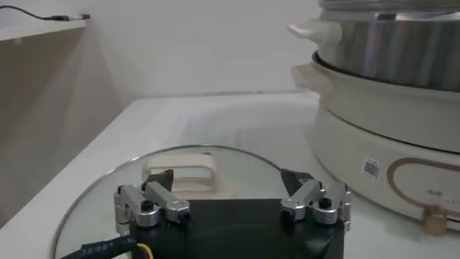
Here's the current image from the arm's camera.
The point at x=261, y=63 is 7.6 centimetres above the table.
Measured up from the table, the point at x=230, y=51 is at 11.1 centimetres.
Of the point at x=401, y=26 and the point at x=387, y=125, the point at x=401, y=26 is higher.
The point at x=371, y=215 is 0.0 centimetres above the table.
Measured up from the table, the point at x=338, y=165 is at 3.3 centimetres.
